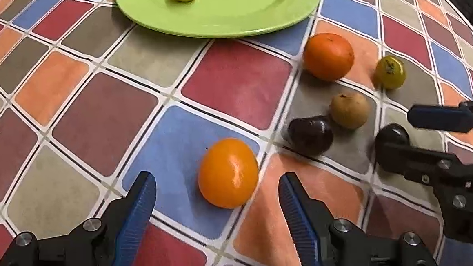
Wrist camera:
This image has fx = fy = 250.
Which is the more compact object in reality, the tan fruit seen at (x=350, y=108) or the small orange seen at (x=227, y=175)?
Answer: the tan fruit
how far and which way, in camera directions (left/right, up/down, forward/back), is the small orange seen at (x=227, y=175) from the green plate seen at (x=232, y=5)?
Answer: 0.9 cm to the left; 13.5 cm down; 10.7 cm back
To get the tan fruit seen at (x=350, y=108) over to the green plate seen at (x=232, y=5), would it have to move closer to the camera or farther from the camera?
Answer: farther
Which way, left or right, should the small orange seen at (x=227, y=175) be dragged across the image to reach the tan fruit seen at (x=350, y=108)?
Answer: right
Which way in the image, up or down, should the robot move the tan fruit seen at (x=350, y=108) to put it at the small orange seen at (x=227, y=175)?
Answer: down
